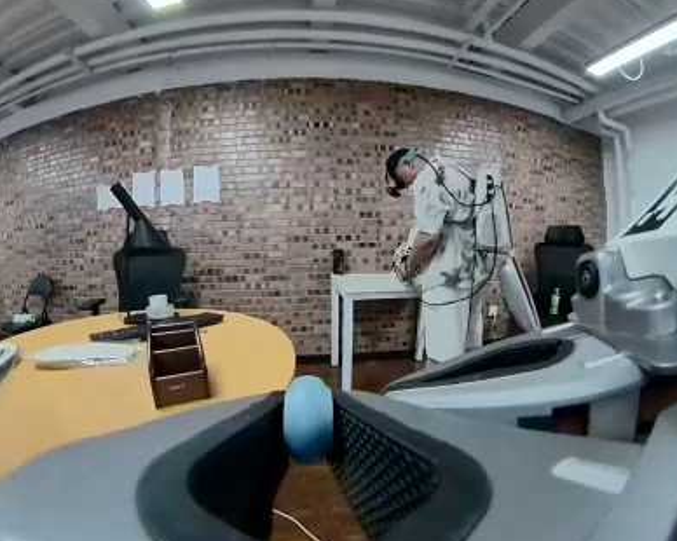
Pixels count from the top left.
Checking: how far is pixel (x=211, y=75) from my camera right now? 1768 mm
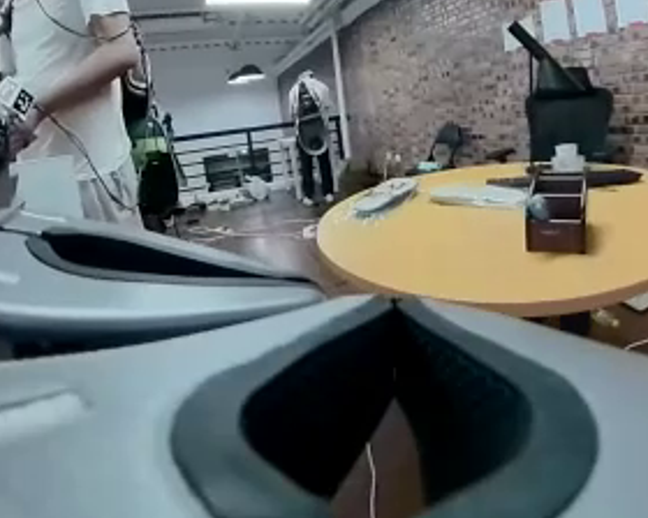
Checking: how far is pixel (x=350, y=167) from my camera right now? 5163 mm
